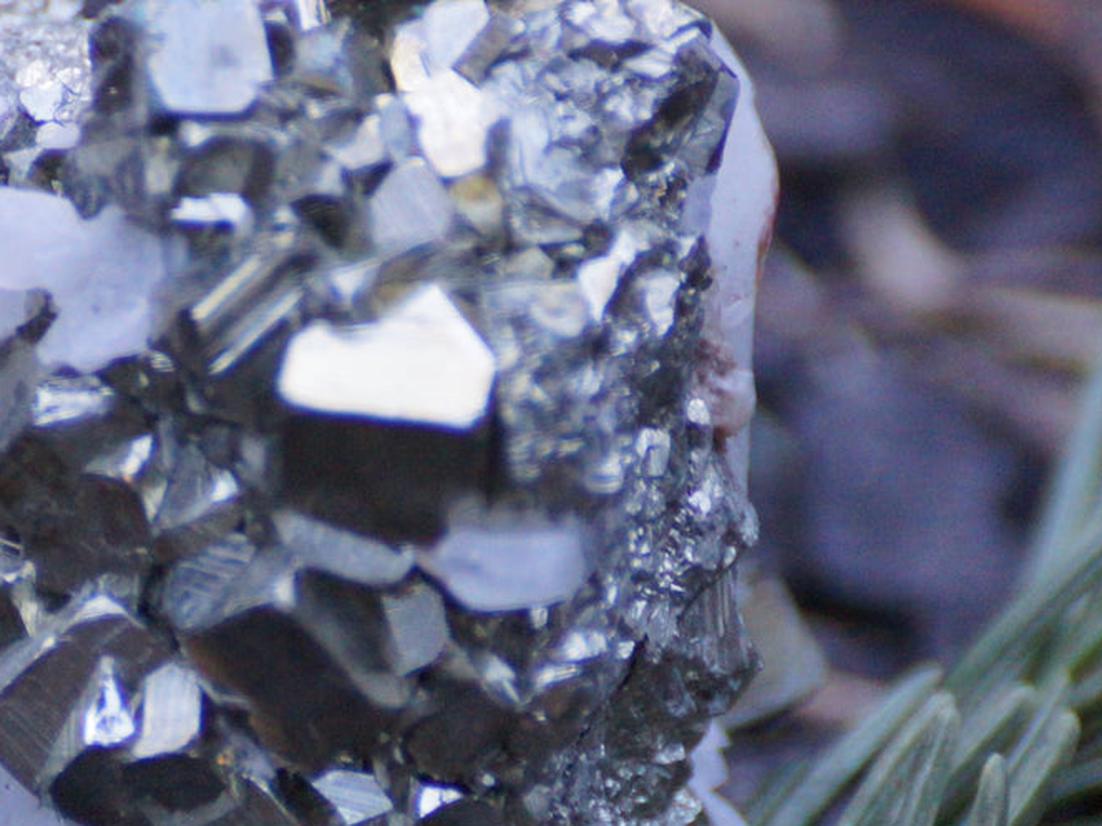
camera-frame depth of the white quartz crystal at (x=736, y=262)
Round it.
approx. 9 centimetres

